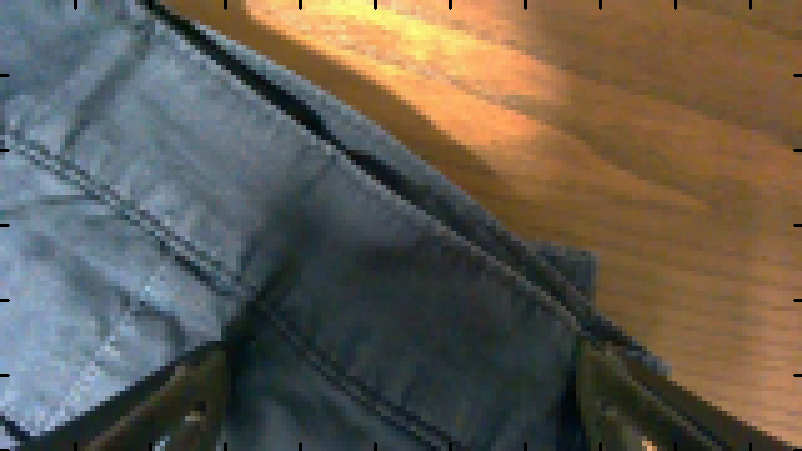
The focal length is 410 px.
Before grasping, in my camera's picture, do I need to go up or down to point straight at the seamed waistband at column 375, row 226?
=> up
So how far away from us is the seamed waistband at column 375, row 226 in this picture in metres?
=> 0.100 metres
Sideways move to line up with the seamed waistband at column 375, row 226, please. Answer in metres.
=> left by 0.005 metres
